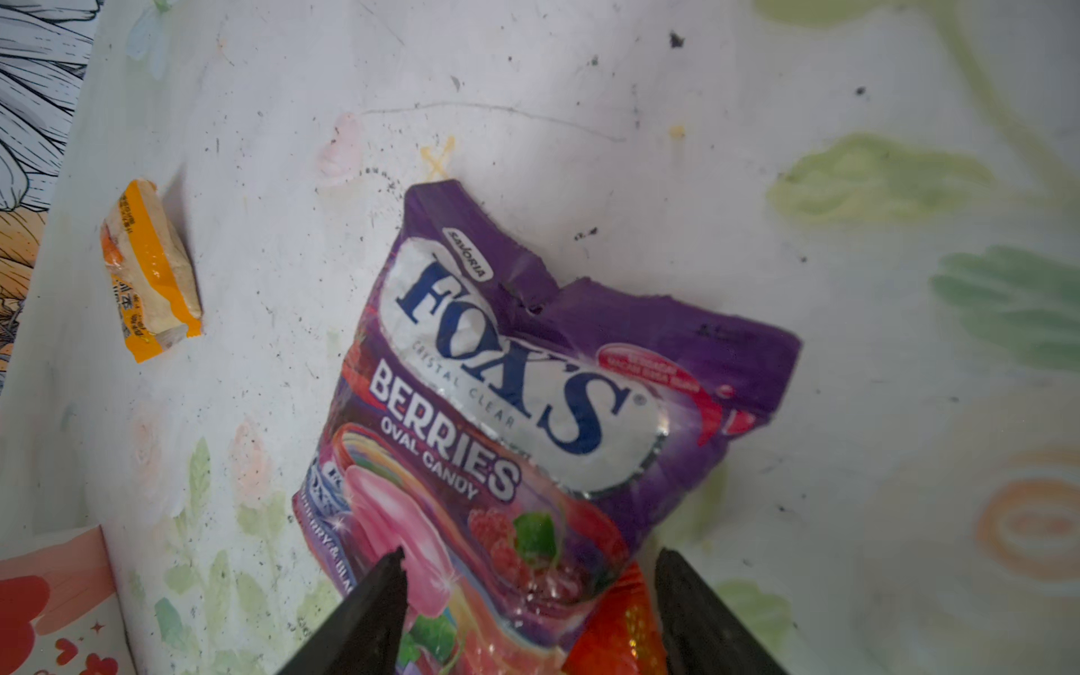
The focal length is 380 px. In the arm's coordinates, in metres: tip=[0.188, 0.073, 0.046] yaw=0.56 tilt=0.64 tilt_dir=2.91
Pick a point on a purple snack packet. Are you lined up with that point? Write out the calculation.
Purple snack packet: pixel (526, 397)
Going straight down, the gripper lands at: (531, 566)
Gap right in the image ≈ 0.001 m
Gap up in the image ≈ 0.041 m
Image right, in the arm's axes = (cos(yaw), sin(yaw)) = (cos(0.56), sin(0.56)) = (0.847, 0.531)
Image up, in the arm's axes = (-sin(yaw), cos(yaw)) = (-0.531, 0.847)
Move = gap right * image right + gap up * image up = 0.001 * (0.847, 0.531) + 0.041 * (-0.531, 0.847) = (-0.021, 0.035) m
New position = tip + move = (0.188, 0.073) + (-0.021, 0.035) = (0.167, 0.108) m
Distance to move = sqrt((-0.021)^2 + 0.035^2) = 0.041 m
Lined up (within 0.02 m)? 0.041 >= 0.02, so no
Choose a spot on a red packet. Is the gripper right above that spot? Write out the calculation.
Red packet: pixel (613, 637)
Going straight down, the gripper lands at: (531, 566)
Gap right in the image ≈ 0.016 m
Gap up in the image ≈ -0.027 m
Image right, in the arm's axes = (cos(yaw), sin(yaw)) = (cos(0.56), sin(0.56)) = (0.847, 0.531)
Image up, in the arm's axes = (-sin(yaw), cos(yaw)) = (-0.531, 0.847)
Move = gap right * image right + gap up * image up = 0.016 * (0.847, 0.531) + (-0.027) * (-0.531, 0.847) = (0.028, -0.014) m
New position = tip + move = (0.188, 0.073) + (0.028, -0.014) = (0.216, 0.059) m
Distance to move = sqrt(0.028^2 + (-0.014)^2) = 0.031 m
Lined up (within 0.02 m)? 0.031 >= 0.02, so no
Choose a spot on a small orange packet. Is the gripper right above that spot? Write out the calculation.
Small orange packet: pixel (149, 269)
Going straight down, the gripper lands at: (531, 566)
Gap right in the image ≈ -0.284 m
Gap up in the image ≈ 0.101 m
Image right, in the arm's axes = (cos(yaw), sin(yaw)) = (cos(0.56), sin(0.56)) = (0.847, 0.531)
Image up, in the arm's axes = (-sin(yaw), cos(yaw)) = (-0.531, 0.847)
Move = gap right * image right + gap up * image up = -0.284 * (0.847, 0.531) + 0.101 * (-0.531, 0.847) = (-0.294, -0.065) m
New position = tip + move = (0.188, 0.073) + (-0.294, -0.065) = (-0.106, 0.008) m
Distance to move = sqrt((-0.294)^2 + (-0.065)^2) = 0.301 m
Lined up (within 0.02 m)? 0.301 >= 0.02, so no
